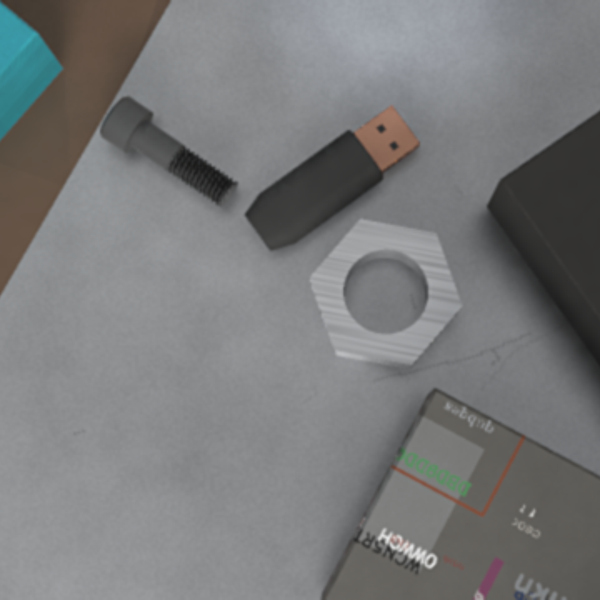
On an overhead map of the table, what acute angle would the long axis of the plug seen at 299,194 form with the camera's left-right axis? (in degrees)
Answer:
36
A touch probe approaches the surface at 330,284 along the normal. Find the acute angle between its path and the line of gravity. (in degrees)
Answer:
0
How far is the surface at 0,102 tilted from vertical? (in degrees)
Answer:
0
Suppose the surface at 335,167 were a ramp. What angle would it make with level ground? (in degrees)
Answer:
1
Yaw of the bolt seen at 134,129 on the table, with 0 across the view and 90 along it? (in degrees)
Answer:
35
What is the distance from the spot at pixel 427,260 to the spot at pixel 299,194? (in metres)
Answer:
0.04
